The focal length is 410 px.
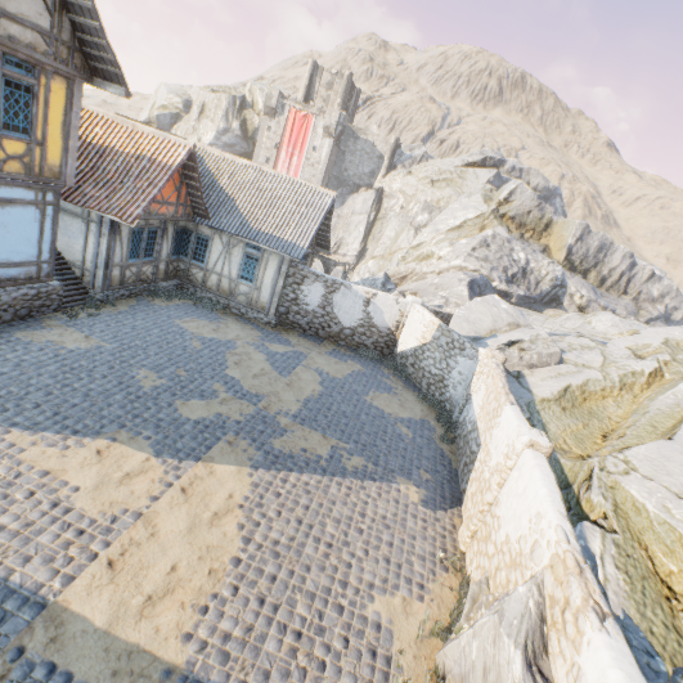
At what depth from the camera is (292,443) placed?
36.8 feet

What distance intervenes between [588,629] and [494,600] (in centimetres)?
247

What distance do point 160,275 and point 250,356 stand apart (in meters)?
6.57

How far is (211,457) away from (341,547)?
3.65 m

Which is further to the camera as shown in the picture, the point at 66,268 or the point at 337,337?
the point at 337,337

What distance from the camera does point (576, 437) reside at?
12.5m

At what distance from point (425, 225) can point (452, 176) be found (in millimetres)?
9400

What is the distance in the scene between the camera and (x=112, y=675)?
526 centimetres

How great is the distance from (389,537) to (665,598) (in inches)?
198

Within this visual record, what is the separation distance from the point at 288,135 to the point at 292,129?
2.73 ft

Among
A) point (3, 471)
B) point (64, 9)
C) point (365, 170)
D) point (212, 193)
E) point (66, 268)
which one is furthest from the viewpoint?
point (365, 170)

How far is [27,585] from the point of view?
594 cm

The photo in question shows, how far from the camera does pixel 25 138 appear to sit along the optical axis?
442 inches

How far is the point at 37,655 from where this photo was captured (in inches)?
206

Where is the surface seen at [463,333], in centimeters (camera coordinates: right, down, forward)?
(550, -34, 1835)

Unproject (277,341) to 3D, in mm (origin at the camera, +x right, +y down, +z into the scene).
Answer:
(-2735, 6, 17719)

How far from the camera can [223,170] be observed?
768 inches

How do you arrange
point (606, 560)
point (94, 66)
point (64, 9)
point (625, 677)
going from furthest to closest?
point (94, 66)
point (64, 9)
point (606, 560)
point (625, 677)

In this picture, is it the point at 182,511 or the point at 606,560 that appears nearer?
the point at 606,560

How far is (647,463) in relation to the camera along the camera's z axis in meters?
9.55

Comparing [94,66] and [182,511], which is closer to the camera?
[182,511]

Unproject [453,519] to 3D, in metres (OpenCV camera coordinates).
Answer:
(2.88, 4.56, 10.38)

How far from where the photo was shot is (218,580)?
271 inches
